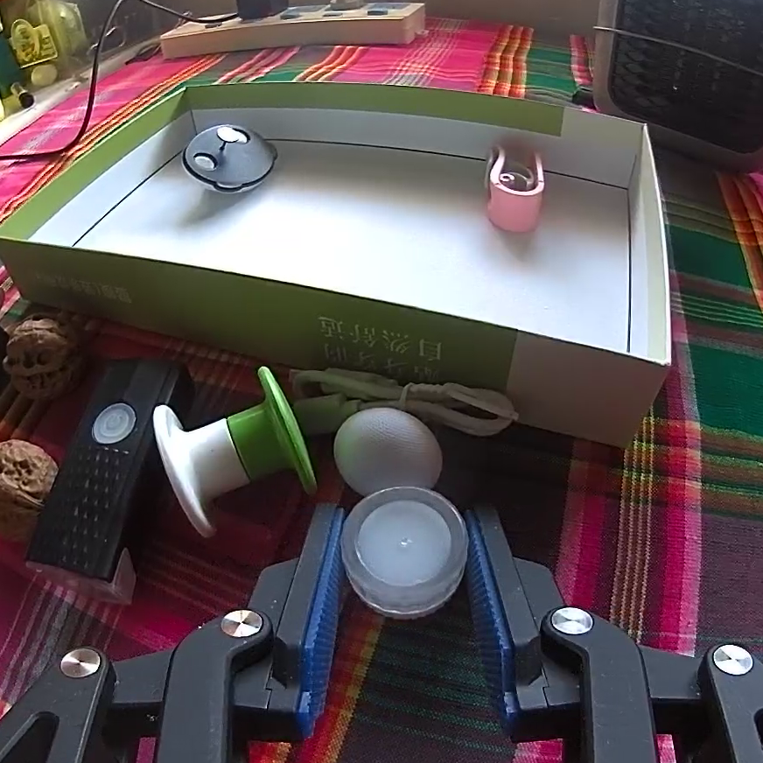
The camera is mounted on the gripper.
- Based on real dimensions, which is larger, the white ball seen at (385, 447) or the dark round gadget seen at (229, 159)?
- the dark round gadget
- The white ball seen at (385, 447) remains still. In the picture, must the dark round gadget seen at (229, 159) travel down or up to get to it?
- down
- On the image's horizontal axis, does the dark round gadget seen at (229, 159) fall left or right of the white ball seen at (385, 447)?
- left
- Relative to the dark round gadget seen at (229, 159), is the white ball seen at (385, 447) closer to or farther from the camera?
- closer
